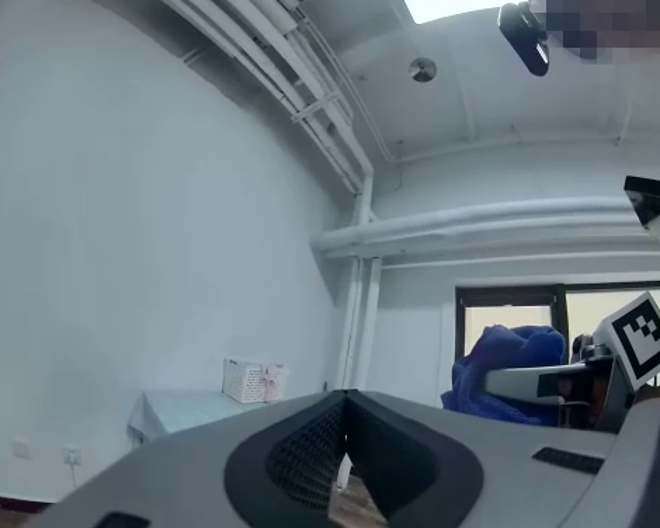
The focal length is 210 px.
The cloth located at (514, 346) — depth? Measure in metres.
About 0.139 metres.
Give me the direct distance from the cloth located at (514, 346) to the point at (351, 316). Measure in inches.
~66.0 inches
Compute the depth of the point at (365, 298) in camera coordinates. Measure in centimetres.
I'd estimate 186.8 centimetres.
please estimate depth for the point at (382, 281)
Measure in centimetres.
I'd estimate 197.7 centimetres.
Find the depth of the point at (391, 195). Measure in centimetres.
It's roughly 211.2 centimetres from the lens.
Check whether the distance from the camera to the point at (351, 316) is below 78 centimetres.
no
